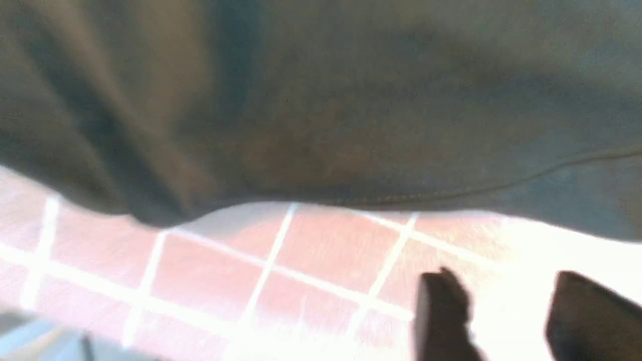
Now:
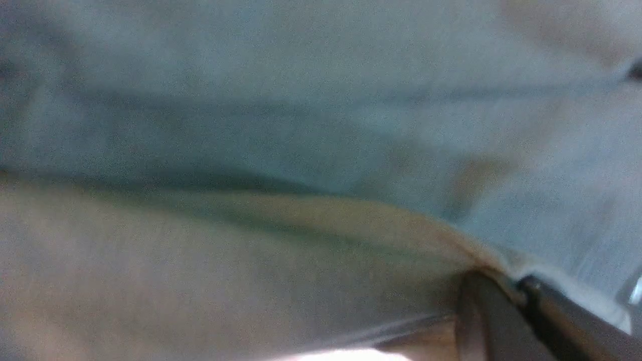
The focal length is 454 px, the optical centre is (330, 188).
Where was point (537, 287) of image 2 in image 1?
on the gripper
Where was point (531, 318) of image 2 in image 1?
on the gripper
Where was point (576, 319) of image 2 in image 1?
on the gripper
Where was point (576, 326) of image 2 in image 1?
on the gripper
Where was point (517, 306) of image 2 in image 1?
on the gripper
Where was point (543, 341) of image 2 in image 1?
on the gripper
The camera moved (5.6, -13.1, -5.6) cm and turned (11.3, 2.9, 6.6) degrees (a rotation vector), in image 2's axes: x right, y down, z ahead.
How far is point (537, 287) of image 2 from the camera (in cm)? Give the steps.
Same point in image 1: it moves with the camera, so can't triangulate
Depth by eye ~ 9.9 cm
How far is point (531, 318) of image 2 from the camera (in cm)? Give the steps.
Same point in image 1: it moves with the camera, so can't triangulate
Depth by eye ~ 9.3 cm
